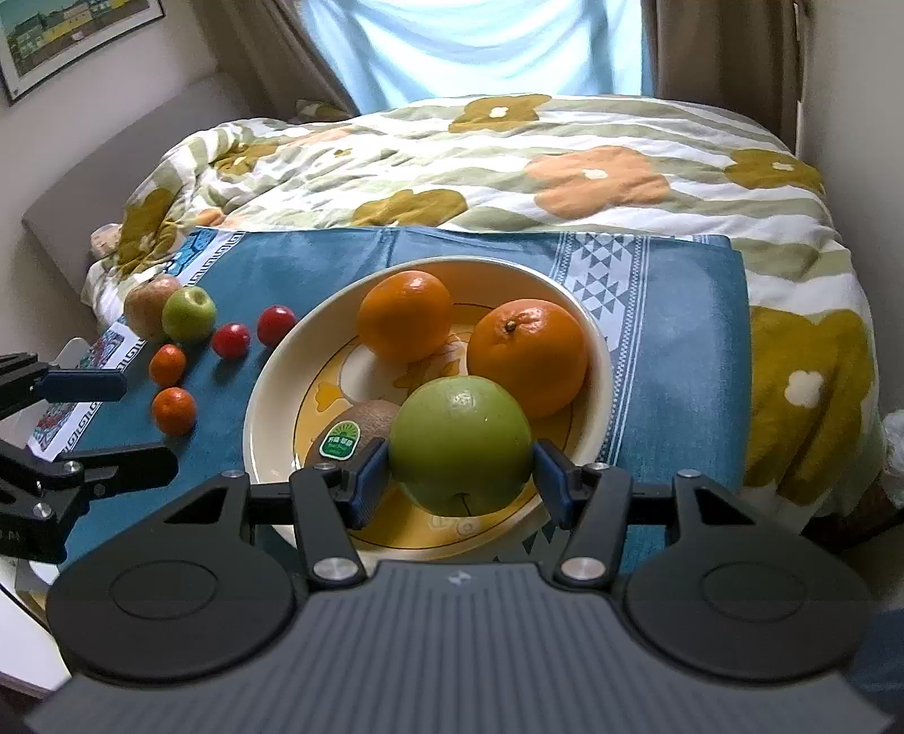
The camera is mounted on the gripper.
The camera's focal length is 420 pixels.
**Suppose a laser rangefinder on the camera measures both. Which reflection returns later, the green apple at (459, 439) or the tangerine at (529, 345)?**
The tangerine

**Suppose scene points in front of the lens get negative z values. Which object's z is the maximum of the two, the green apple at (459, 439) or the tangerine at (529, 345)?**
The green apple

